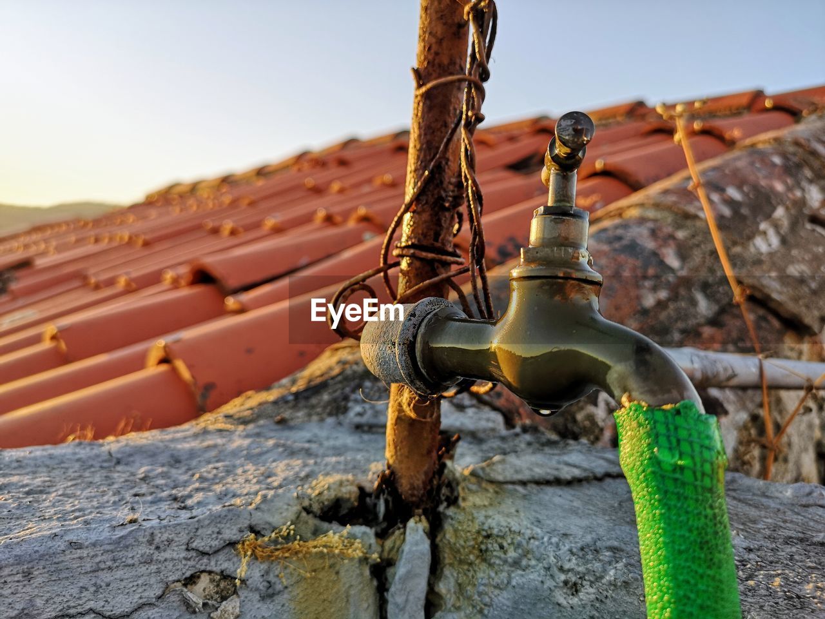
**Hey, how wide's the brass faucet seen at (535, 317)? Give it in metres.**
0.078 metres

